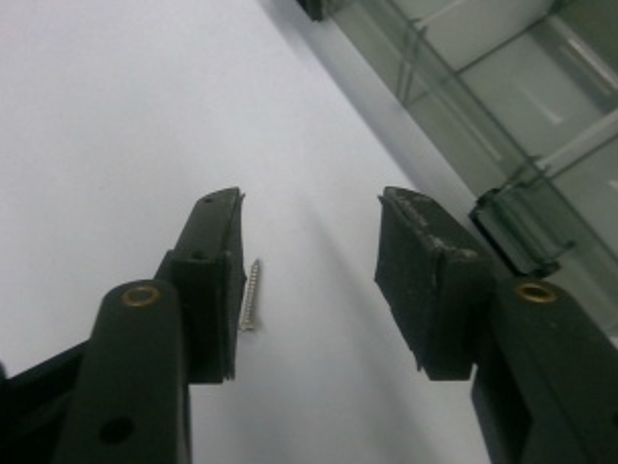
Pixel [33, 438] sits 57mm from the camera.
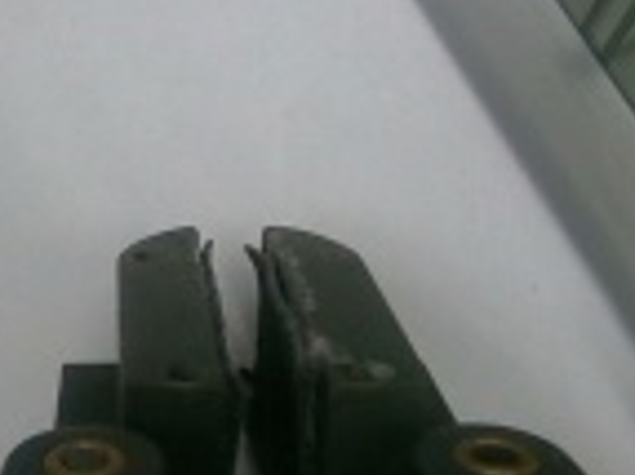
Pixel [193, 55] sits 122mm from the camera.
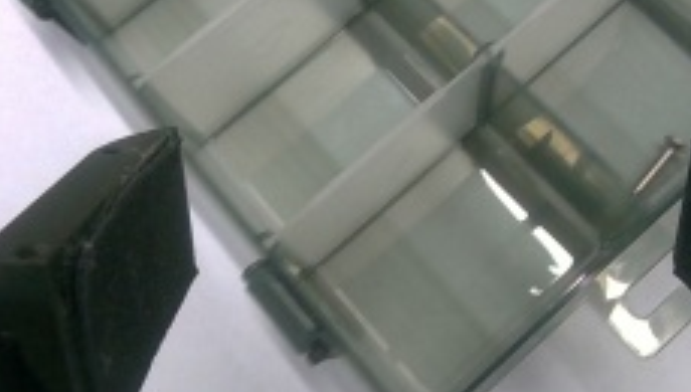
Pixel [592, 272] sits 125mm from the camera.
